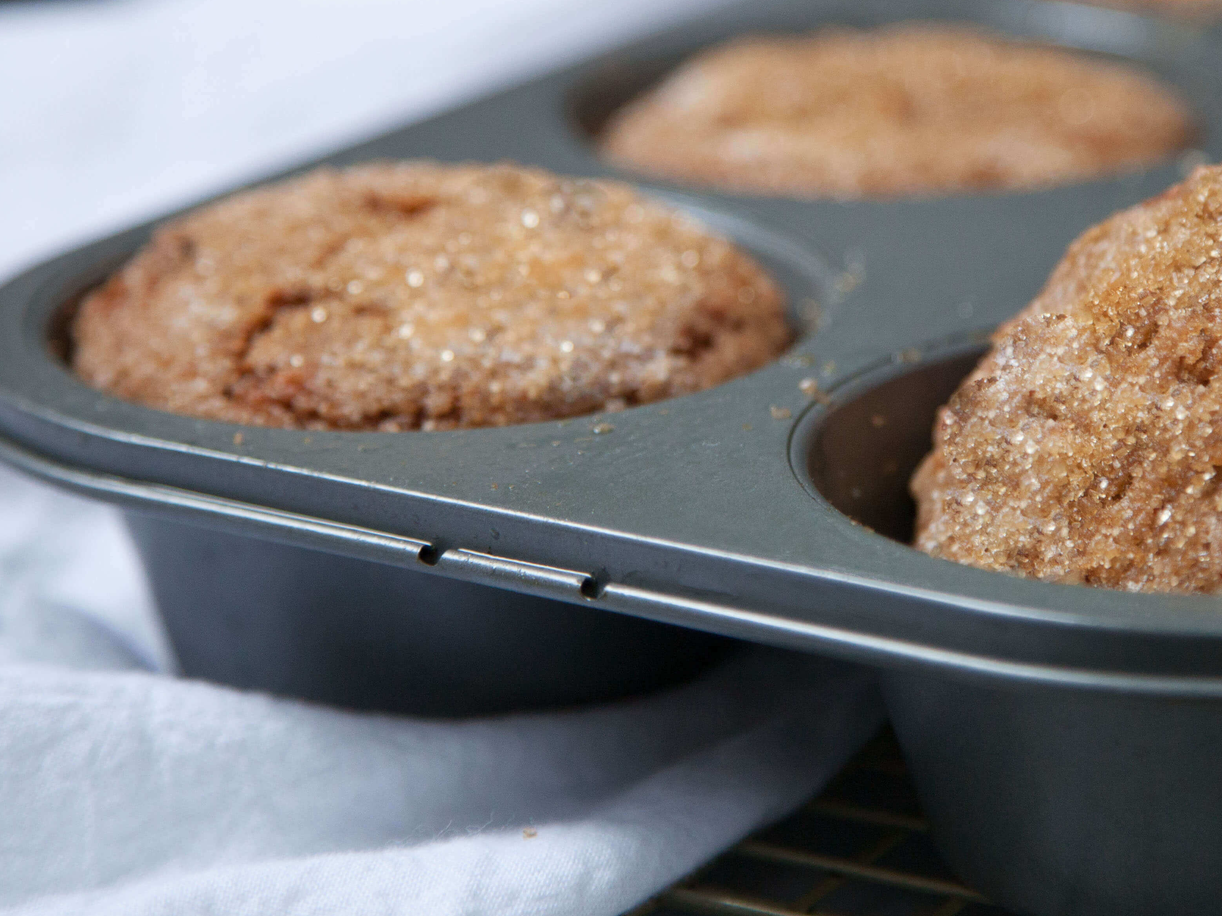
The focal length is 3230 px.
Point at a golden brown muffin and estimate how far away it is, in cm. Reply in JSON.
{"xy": [427, 301], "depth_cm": 32.5}
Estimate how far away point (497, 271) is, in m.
0.330
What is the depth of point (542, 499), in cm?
28.9
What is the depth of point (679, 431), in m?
0.304
